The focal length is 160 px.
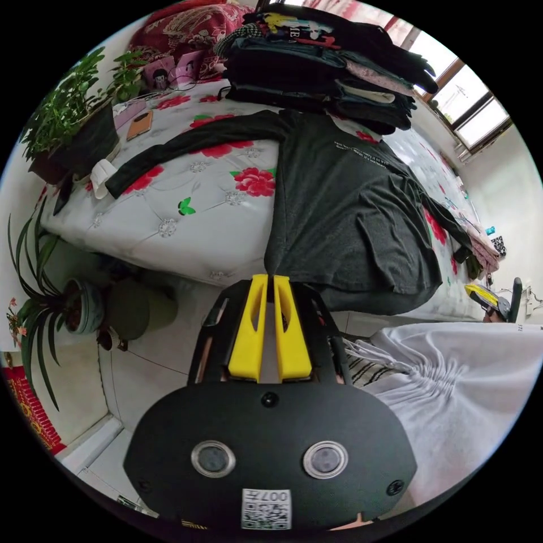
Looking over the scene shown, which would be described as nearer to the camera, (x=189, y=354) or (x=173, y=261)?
(x=173, y=261)

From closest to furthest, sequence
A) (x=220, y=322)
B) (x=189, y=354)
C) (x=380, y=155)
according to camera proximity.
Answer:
(x=220, y=322), (x=380, y=155), (x=189, y=354)

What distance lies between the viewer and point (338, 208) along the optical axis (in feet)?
0.943

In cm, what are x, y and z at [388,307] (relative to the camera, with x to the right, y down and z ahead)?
(25.1, 6.9, 28.5)

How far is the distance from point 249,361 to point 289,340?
22 mm

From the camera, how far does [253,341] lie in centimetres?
7.3

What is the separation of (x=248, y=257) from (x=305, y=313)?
178mm

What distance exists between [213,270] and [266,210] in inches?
5.39

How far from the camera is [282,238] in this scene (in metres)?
0.242

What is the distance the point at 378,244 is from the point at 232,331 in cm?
34.3

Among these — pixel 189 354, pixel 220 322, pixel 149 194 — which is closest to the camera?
pixel 220 322

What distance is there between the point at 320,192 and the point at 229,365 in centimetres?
32.5

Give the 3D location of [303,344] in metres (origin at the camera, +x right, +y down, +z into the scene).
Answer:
(0.015, 0.033, 0.071)

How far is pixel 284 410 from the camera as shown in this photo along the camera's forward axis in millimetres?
43

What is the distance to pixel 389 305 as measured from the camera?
283 mm

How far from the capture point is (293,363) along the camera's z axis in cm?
6.3

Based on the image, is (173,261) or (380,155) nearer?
(173,261)

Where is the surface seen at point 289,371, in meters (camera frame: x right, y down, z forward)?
(0.007, 0.040, 0.060)

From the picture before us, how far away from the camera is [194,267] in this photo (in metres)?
0.251

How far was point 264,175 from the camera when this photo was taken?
28.8 cm

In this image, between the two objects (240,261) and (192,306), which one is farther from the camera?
(192,306)

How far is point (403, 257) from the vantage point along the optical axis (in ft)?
0.982

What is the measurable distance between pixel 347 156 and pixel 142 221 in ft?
1.704
